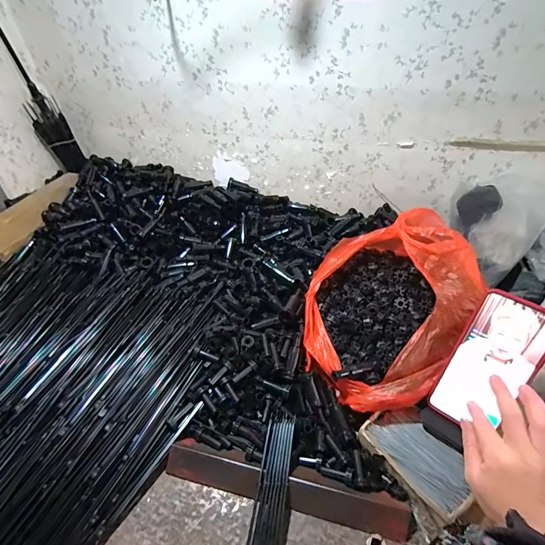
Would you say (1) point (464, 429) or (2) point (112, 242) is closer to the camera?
(1) point (464, 429)

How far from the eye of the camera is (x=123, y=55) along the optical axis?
2.117 feet

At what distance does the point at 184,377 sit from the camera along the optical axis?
487 millimetres

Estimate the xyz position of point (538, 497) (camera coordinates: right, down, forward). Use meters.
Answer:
(0.231, 0.195, 0.295)

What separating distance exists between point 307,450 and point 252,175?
548 millimetres

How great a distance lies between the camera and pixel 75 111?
756 millimetres

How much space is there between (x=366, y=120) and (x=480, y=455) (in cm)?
53.4

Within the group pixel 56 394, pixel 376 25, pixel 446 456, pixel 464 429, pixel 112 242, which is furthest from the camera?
pixel 112 242

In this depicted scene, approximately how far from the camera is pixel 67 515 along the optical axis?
1.237 ft

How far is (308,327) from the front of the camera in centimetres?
48.5

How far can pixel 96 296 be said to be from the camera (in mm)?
595

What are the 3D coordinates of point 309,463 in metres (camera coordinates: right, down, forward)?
(0.046, 0.237, 0.421)

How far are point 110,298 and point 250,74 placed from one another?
468mm

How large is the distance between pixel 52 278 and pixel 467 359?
0.671m

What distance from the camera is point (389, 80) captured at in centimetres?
56.5

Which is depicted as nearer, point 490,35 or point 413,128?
point 490,35

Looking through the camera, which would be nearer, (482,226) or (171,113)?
(482,226)

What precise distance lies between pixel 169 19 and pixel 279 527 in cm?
76.9

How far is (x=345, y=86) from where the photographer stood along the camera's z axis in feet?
1.921

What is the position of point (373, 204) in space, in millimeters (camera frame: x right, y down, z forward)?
(216, -144, 724)

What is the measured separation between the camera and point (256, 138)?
0.691 meters

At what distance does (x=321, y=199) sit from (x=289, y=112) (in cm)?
19.2

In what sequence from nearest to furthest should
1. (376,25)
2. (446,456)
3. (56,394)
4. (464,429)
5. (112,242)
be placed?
(464,429)
(446,456)
(56,394)
(376,25)
(112,242)
